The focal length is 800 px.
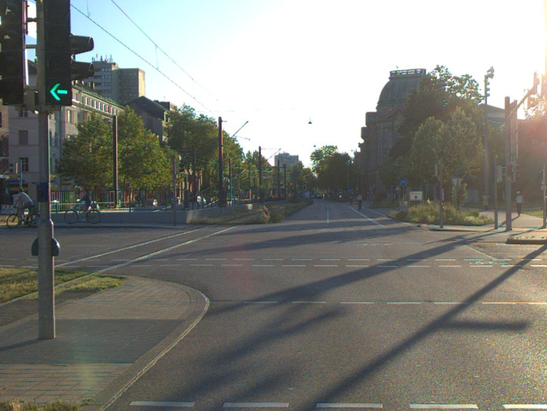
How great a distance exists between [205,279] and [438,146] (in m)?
42.2

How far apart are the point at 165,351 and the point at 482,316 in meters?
4.32

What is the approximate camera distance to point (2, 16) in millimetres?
8587

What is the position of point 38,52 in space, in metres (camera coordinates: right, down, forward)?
(-2.50, -1.56, 8.85)

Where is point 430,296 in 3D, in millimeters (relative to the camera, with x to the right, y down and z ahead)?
(2456, 1358, 12396)

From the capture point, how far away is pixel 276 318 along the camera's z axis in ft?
34.0

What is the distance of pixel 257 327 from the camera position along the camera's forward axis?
959cm

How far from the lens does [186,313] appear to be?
35.1 feet

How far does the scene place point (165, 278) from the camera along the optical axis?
15673 millimetres

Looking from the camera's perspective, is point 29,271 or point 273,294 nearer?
point 273,294

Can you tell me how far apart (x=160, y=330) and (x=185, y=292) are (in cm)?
357

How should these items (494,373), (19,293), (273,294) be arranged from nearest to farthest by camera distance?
(494,373), (273,294), (19,293)

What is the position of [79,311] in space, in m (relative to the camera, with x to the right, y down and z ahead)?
(-2.58, 1.34, 11.08)

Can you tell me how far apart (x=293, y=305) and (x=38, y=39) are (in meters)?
4.94

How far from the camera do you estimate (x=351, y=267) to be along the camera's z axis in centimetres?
1763

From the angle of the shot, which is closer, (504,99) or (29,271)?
(29,271)

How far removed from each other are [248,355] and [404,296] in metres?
5.08

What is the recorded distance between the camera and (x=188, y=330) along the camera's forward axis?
9314mm

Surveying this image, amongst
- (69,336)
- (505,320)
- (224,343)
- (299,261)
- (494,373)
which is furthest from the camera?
(299,261)

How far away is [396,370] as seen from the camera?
7.26 m

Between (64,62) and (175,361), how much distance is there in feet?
10.6

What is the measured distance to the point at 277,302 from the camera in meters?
11.9

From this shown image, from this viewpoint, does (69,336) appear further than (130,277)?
No
